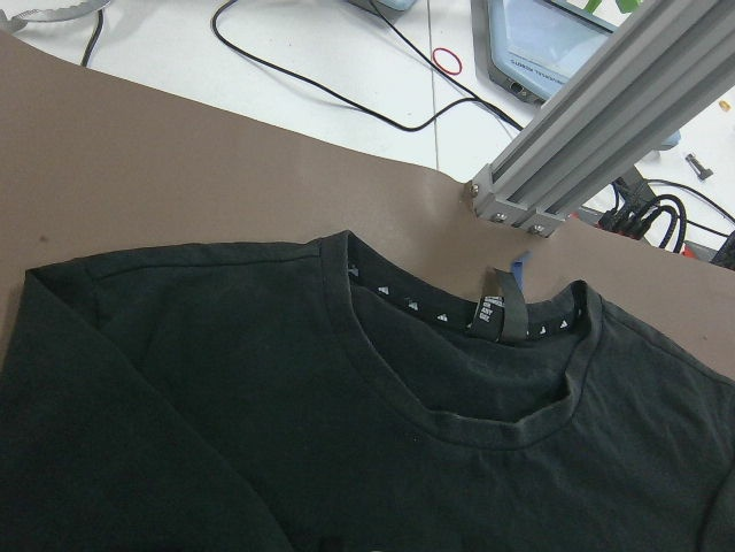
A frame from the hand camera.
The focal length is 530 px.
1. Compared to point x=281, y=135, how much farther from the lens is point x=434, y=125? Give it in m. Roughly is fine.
~0.23 metres.
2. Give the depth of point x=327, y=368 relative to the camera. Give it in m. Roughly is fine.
~0.28 metres.
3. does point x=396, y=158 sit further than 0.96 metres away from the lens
No.
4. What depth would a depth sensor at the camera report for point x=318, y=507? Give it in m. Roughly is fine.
~0.25 metres.
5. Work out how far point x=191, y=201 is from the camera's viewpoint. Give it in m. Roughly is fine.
~0.30 metres.
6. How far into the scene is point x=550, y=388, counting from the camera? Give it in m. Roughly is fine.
~0.33 metres.
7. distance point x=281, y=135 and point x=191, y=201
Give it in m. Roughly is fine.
~0.08 metres.
